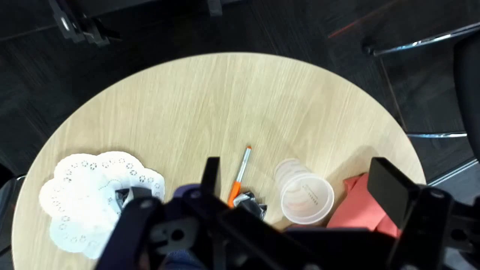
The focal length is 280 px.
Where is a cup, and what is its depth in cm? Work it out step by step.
Position in the image: (307, 195)
Edges: (274, 175), (326, 214)
Apparent size = sqrt((326 - 274)^2 + (214 - 175)^2) = 65 px
True size: about 11.5 cm
Distance from the camera = focal length * true size / apparent size = 280 * 11.5 / 65 = 49.5 cm
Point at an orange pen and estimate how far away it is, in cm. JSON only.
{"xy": [237, 184], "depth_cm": 55.2}
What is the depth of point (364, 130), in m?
0.576
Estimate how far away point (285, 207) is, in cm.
49.4
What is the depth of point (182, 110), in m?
0.498
